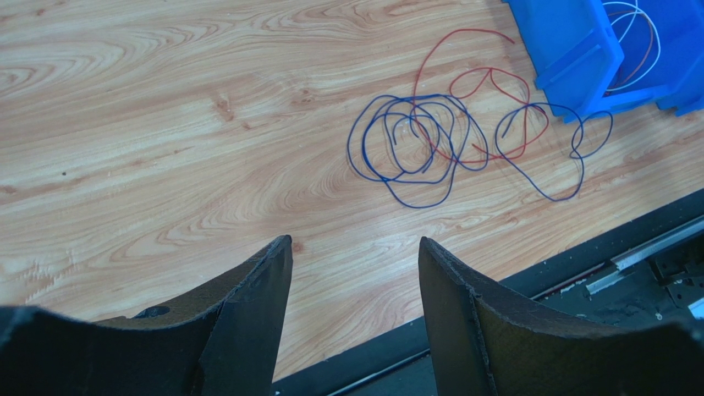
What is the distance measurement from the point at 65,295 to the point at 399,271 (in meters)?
0.321

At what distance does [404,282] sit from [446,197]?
4.27 inches

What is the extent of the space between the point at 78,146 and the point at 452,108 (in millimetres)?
411

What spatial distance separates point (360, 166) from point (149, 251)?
0.231m

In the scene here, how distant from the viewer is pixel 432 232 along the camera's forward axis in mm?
406

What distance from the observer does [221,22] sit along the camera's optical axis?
0.408 m

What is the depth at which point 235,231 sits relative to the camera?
1.196 feet

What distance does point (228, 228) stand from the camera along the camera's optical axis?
36.4 cm

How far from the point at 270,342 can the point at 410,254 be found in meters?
0.298

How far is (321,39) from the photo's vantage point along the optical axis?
0.428 meters

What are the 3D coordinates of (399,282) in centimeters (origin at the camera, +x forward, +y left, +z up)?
(38.7, -4.6, -8.8)

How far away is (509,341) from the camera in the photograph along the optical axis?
2.40 inches

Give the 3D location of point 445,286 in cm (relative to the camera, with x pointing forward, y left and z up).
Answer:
(10.4, -2.6, -2.5)

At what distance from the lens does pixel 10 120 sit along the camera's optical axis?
1.129 ft

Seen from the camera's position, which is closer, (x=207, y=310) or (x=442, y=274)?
(x=207, y=310)

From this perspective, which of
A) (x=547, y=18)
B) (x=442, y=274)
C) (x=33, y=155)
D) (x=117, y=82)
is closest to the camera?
(x=442, y=274)

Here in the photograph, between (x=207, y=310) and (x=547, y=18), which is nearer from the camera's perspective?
(x=207, y=310)

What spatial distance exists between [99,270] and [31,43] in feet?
0.808

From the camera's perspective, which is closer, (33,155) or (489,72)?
(33,155)

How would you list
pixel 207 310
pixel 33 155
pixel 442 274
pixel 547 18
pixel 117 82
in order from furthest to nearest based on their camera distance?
pixel 547 18 → pixel 117 82 → pixel 33 155 → pixel 442 274 → pixel 207 310

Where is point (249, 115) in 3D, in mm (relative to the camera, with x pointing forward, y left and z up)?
(392, 118, 94)

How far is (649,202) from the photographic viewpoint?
1.558 ft

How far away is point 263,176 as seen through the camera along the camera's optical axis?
1.251 ft
